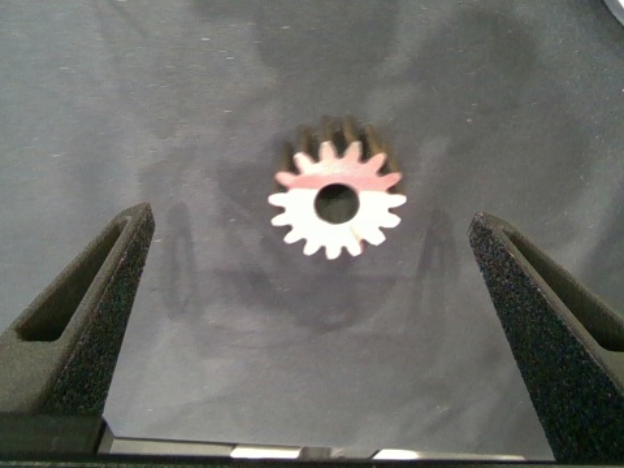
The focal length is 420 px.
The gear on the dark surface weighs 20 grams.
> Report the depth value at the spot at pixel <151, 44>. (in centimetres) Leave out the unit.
12.7
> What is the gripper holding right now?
Nothing
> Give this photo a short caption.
Toothed gear between open gripper jaws
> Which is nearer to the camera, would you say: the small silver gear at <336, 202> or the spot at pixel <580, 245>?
small silver gear at <336, 202>
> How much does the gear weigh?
The gear weighs 20 grams.
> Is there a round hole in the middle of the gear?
Yes, there is.
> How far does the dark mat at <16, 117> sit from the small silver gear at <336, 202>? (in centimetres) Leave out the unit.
11.4
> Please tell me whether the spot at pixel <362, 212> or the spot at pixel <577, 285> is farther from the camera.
spot at pixel <362, 212>
